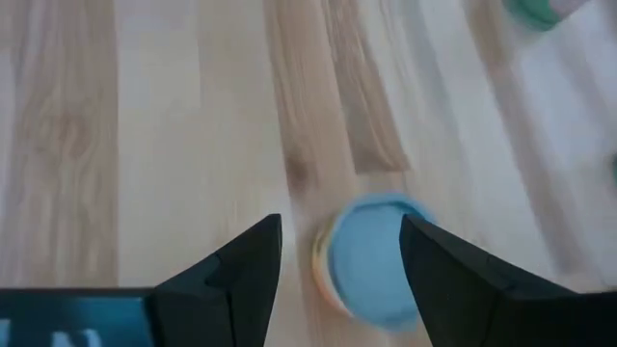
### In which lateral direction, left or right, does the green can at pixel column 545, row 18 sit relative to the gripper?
right

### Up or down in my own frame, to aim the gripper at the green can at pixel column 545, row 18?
up

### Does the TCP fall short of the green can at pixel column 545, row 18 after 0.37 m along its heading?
no

